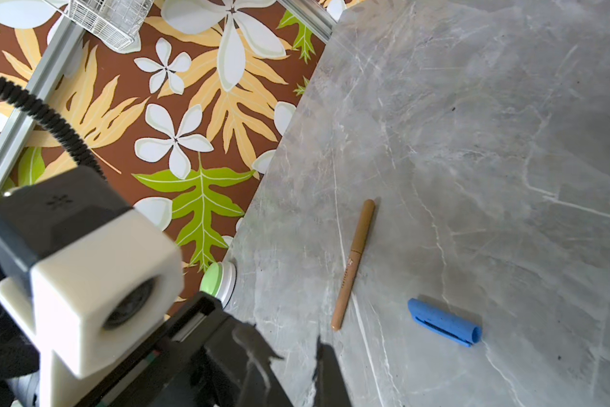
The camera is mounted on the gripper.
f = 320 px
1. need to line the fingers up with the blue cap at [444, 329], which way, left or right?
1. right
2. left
1.
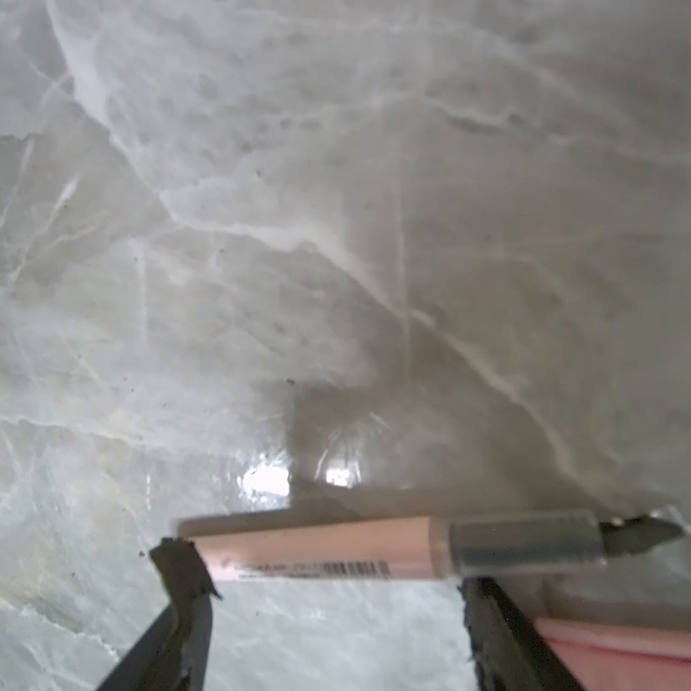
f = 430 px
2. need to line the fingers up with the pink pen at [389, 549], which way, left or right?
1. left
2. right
2.
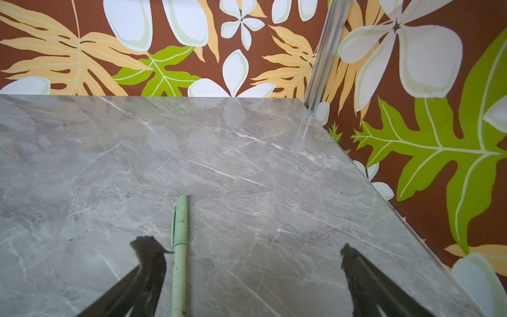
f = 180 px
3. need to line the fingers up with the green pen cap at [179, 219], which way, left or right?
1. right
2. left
2.
